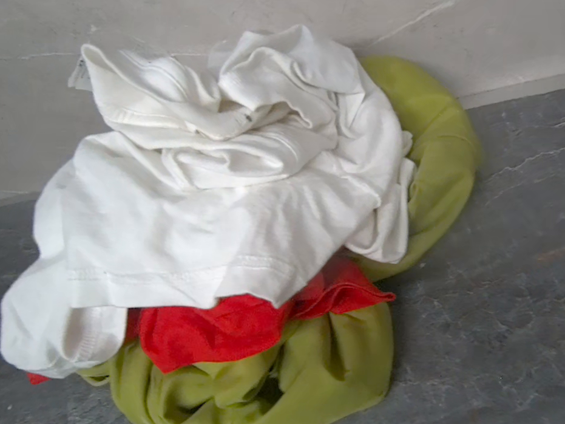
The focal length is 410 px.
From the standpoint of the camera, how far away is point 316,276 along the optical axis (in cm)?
24.0

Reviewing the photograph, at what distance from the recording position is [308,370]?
0.24 m

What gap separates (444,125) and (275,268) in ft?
0.59

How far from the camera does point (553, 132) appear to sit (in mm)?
314

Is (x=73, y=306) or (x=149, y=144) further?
(x=149, y=144)

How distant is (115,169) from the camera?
0.853 feet

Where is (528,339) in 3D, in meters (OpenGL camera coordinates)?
(0.157, -0.076, -0.230)

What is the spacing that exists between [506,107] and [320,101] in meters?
0.18

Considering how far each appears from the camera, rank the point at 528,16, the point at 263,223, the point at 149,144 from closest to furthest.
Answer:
1. the point at 263,223
2. the point at 149,144
3. the point at 528,16

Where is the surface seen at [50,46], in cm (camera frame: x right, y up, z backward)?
(-22.6, 15.2, -48.8)

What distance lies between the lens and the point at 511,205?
0.960 ft

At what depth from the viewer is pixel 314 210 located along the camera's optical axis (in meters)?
0.24

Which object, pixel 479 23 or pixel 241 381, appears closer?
pixel 241 381

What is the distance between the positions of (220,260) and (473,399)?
0.17 metres

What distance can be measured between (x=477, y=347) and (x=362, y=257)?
95 mm

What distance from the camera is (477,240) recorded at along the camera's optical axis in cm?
28.8

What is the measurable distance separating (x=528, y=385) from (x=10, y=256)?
589mm

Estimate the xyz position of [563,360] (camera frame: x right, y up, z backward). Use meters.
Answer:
(0.171, -0.084, -0.213)

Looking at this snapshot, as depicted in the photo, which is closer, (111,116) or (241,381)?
(241,381)

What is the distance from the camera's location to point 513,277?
258mm

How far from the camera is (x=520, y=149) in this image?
0.32 metres

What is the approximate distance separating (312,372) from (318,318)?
36mm

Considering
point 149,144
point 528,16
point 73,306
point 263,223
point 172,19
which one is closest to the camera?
point 263,223
